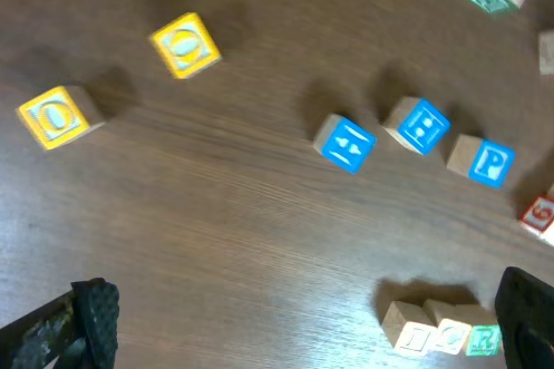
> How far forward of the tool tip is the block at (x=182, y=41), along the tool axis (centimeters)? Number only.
16.4
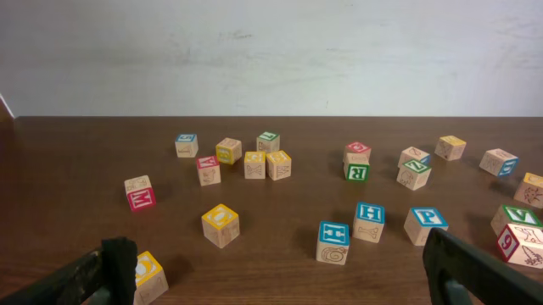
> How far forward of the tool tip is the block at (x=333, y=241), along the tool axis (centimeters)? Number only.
13.8
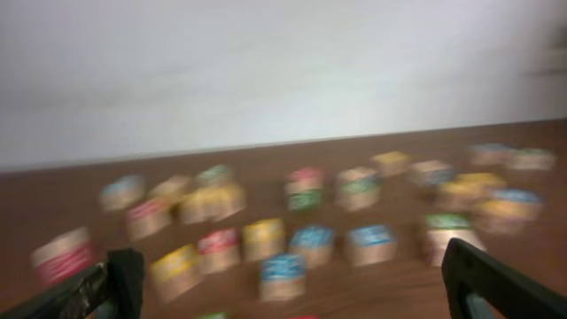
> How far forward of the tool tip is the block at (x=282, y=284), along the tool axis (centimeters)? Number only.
13.1
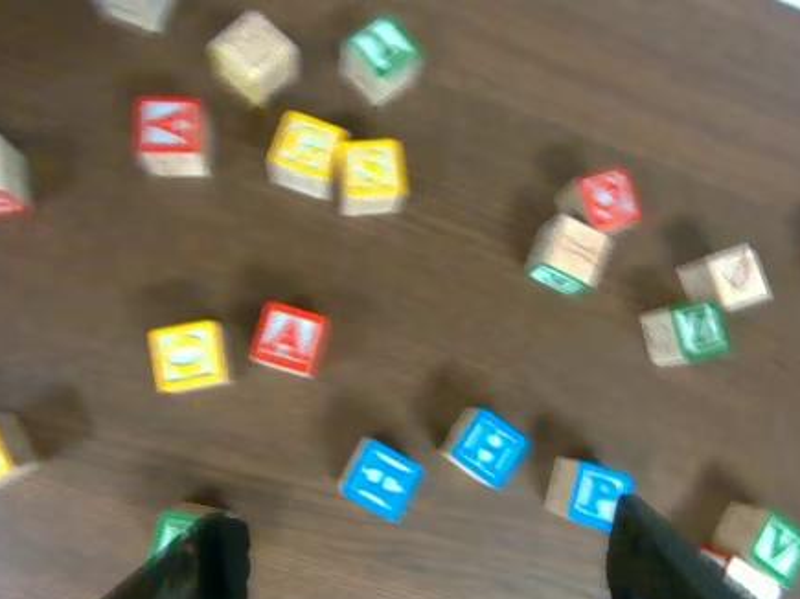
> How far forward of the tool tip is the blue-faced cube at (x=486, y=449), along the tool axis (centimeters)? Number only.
17.6
